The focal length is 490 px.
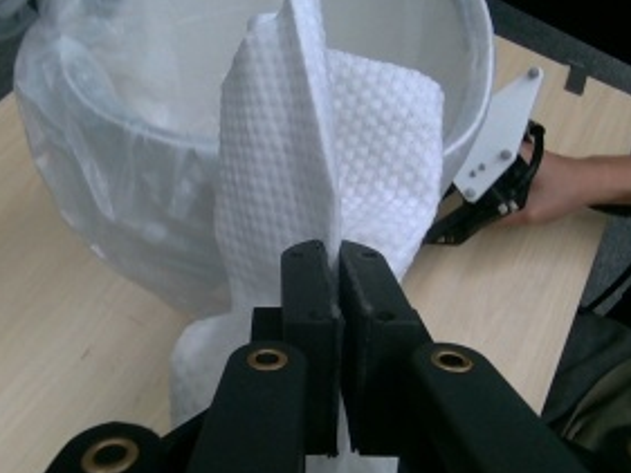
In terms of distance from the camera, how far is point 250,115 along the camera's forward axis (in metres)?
0.139

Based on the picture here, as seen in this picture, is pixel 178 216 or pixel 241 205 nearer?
pixel 241 205

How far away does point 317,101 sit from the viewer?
11.6cm

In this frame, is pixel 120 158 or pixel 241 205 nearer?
pixel 241 205

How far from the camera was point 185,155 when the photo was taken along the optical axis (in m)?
0.200

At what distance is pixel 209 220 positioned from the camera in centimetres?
21.6

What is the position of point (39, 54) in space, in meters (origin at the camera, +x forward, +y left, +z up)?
(0.213, 0.124, 0.082)

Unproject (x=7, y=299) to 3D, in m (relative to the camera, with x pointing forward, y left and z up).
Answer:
(0.397, 0.262, -0.054)

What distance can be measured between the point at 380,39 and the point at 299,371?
30.0 centimetres

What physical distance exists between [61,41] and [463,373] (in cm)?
22.9

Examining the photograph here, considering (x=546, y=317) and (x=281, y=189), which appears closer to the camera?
(x=281, y=189)

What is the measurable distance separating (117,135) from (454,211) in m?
0.279

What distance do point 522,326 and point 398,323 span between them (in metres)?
0.411

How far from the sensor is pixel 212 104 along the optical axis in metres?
0.354

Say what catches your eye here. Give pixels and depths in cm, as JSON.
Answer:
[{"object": "paper towel", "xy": [326, 171], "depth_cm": 11.4}]

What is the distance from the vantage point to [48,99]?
0.684 feet

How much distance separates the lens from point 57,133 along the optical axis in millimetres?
211

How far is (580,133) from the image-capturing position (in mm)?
562
